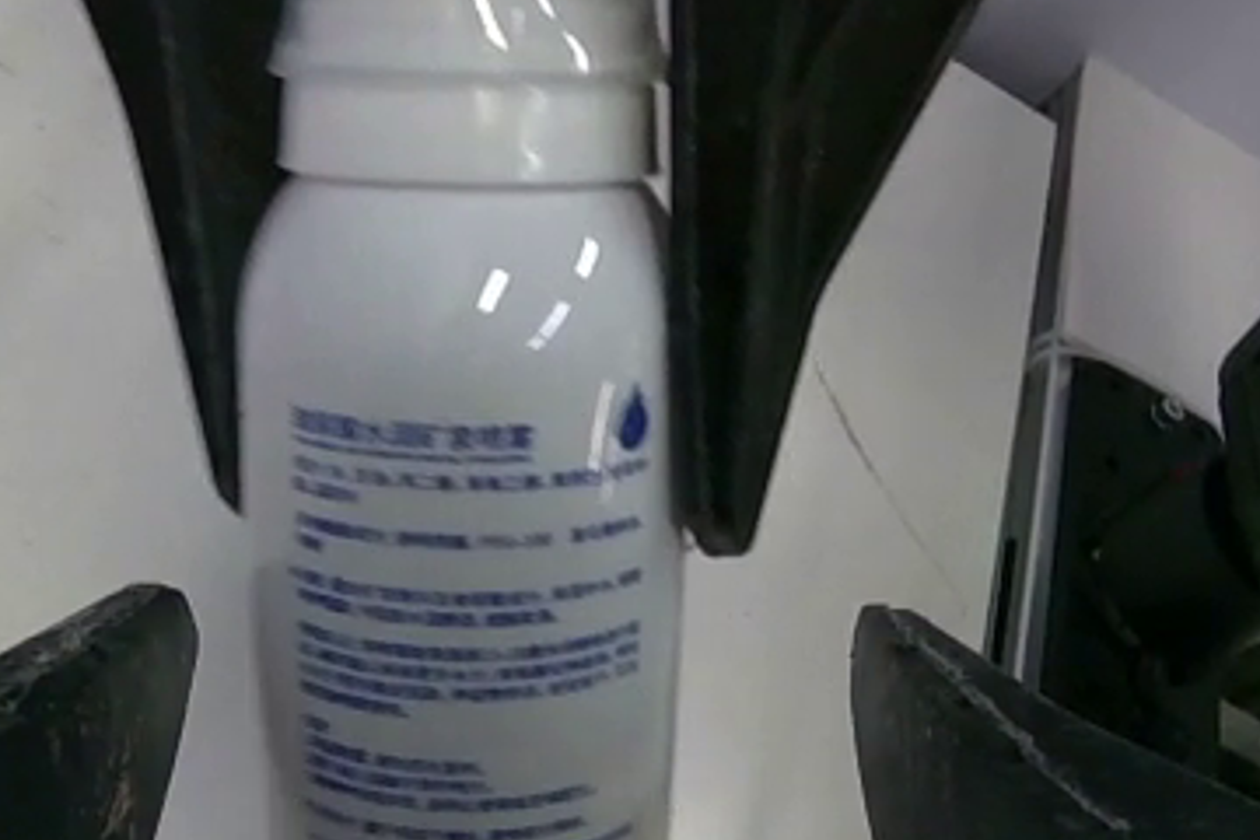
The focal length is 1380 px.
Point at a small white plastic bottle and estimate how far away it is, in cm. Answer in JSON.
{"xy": [453, 327], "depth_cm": 11.4}
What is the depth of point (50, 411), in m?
0.374
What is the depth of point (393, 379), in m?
0.115
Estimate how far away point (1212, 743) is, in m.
0.479
